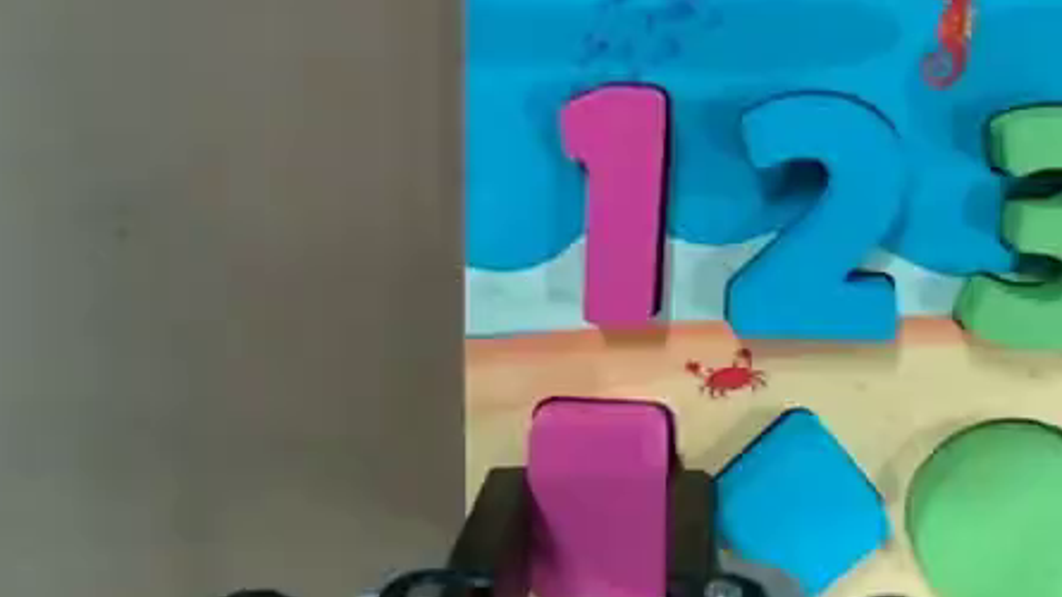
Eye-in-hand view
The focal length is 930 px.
grip width for the blue diamond at <800, 500>: 1 in
